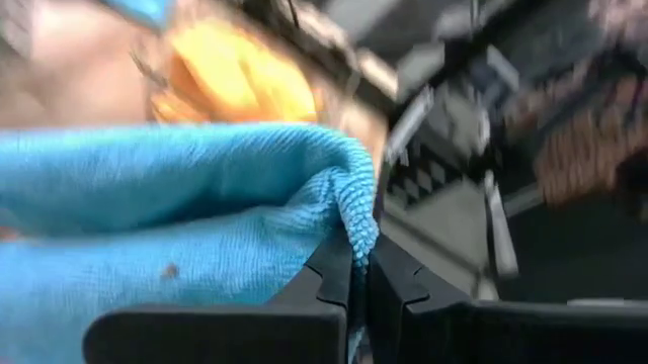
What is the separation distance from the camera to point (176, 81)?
0.377 m

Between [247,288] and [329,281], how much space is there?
0.150ft

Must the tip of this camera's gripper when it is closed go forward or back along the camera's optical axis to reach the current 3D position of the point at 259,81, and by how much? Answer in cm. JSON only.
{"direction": "forward", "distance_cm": 29.8}

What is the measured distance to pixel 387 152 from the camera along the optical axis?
0.639 metres

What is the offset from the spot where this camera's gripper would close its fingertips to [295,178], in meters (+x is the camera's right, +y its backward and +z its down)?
(-0.021, -0.005, -0.021)

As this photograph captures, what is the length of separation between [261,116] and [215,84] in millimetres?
65

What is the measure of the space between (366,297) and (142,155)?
9.1cm

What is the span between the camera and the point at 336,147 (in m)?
0.105

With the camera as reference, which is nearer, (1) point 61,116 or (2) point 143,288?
(2) point 143,288

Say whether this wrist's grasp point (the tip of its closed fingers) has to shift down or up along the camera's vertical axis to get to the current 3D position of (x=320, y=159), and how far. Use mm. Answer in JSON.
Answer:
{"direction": "up", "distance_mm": 27}

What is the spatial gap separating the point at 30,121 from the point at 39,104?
0.085 feet

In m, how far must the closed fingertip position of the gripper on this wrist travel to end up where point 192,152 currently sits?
0.064

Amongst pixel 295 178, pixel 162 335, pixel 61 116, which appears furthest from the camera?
pixel 61 116

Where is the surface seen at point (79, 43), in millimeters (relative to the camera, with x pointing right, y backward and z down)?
(-329, -433, -188)

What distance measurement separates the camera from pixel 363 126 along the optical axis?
675 mm

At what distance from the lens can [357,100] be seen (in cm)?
70.7

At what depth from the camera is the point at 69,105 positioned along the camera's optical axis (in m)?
0.389

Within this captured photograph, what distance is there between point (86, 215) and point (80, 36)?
446 millimetres

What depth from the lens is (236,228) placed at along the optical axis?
11.6 centimetres

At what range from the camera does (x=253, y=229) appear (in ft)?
0.371

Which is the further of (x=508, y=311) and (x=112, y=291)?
(x=112, y=291)

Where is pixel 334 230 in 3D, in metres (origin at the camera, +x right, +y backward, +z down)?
(0.003, -0.099, 0.014)

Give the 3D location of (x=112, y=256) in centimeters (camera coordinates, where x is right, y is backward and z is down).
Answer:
(-7.8, -11.9, 2.6)

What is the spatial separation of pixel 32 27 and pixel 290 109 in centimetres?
33.6

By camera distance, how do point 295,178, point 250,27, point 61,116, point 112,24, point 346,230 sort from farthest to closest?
point 250,27 > point 112,24 > point 61,116 > point 295,178 > point 346,230

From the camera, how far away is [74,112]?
38.8 cm

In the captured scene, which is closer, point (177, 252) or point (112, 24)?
point (177, 252)
